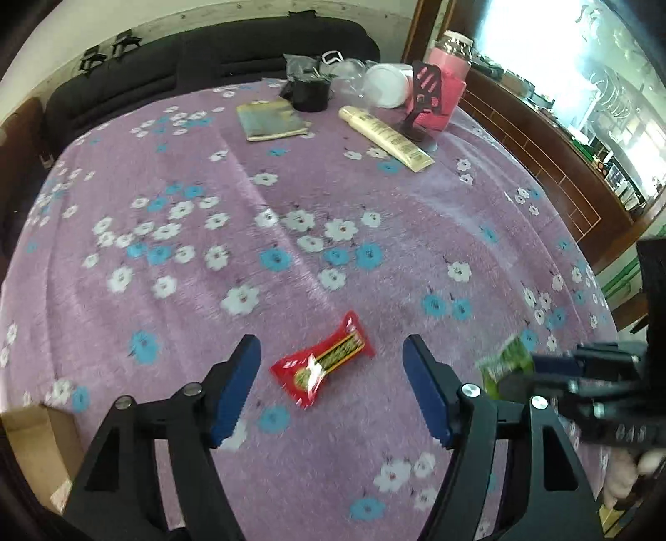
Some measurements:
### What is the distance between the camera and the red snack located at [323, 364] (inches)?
About 5.6 inches from the camera.

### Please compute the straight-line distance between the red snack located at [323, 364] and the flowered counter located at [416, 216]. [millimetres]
Best guess: 171 millimetres.

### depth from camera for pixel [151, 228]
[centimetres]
Maybe 19.0 centimetres.

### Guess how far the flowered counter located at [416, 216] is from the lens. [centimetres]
23.9 centimetres.

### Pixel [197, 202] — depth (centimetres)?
The camera is 21.0 centimetres from pixel [197, 202].

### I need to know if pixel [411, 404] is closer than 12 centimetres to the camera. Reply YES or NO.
NO

